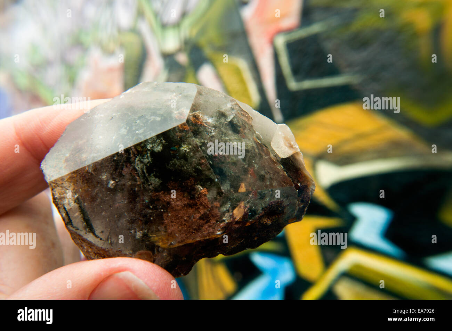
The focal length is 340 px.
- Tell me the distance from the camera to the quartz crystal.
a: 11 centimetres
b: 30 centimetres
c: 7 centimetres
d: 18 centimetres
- c
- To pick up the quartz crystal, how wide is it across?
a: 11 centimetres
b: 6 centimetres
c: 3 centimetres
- b
